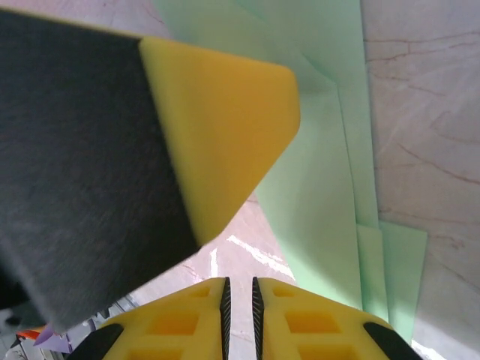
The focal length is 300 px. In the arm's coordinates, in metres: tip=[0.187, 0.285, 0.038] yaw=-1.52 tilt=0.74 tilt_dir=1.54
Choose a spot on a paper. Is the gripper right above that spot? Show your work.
Paper: at (403, 243)
Spot straight below the gripper: (293, 249)
Error right in the image: about 0.036 m
Error up in the image: about 0.019 m
Image right, in the arm's axes = (cos(yaw), sin(yaw)) = (cos(-1.52), sin(-1.52)) = (0.051, -0.999)
Image up, in the arm's axes = (-sin(yaw), cos(yaw)) = (0.999, 0.051)
Move = error right * image right + error up * image up = 0.036 * (0.051, -0.999) + 0.019 * (0.999, 0.051) = (0.021, -0.035) m
Target = tip + move = (0.187, 0.285) + (0.021, -0.035) = (0.208, 0.250) m
Length of the move = sqrt(0.021^2 + (-0.035)^2) = 0.041 m
Lined up (within 0.02 m)? 0.041 >= 0.02, so no
